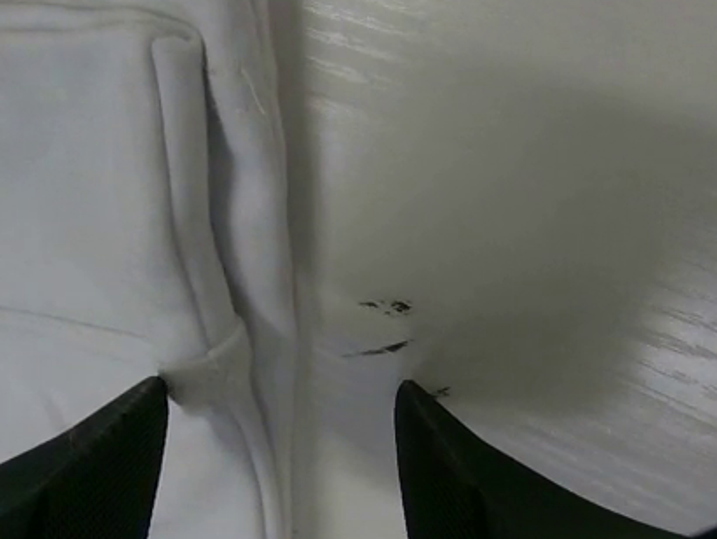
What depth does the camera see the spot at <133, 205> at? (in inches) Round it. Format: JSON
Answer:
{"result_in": 5}
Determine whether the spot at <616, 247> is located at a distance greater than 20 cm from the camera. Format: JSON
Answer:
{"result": false}
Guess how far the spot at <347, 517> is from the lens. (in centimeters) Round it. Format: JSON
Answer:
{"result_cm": 19}
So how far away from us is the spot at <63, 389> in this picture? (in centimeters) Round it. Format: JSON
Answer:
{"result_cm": 18}
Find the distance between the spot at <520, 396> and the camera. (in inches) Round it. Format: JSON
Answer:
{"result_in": 6}
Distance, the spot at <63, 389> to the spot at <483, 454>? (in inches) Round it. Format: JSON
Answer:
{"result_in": 5}
